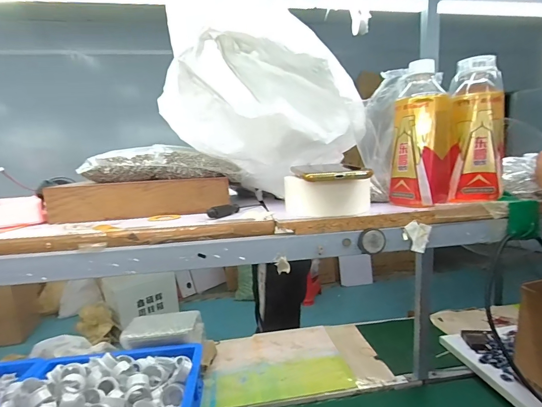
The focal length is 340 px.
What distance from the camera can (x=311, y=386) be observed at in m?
0.913

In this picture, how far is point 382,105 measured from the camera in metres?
0.484

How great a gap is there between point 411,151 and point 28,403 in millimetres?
852

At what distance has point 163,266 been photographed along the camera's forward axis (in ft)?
1.209

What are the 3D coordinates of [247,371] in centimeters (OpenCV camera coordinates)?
(-6.9, 49.5, 97.6)

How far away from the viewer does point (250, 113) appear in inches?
16.24

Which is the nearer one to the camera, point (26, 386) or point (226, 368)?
point (26, 386)

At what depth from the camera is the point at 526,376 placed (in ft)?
2.556

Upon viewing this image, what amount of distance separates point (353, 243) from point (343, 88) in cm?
26.5

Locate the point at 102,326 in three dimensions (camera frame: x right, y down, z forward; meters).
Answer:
(-1.227, 0.895, 2.454)

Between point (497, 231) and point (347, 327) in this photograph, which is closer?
point (497, 231)

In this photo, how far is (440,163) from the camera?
0.425 meters

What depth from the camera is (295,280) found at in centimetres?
179.9

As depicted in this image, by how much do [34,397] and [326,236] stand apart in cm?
71.2

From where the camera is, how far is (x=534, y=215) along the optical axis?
41.7 centimetres

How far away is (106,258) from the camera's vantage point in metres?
0.361

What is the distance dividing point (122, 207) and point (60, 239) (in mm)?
96

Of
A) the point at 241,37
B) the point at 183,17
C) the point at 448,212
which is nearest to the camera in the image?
the point at 241,37

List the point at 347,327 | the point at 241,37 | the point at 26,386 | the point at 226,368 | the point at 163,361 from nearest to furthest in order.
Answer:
the point at 241,37 → the point at 26,386 → the point at 163,361 → the point at 226,368 → the point at 347,327

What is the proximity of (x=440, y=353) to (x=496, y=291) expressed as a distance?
1.126 meters

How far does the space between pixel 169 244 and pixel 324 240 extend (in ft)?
0.570

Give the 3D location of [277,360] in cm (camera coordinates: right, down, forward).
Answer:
(2.1, 48.7, 103.1)
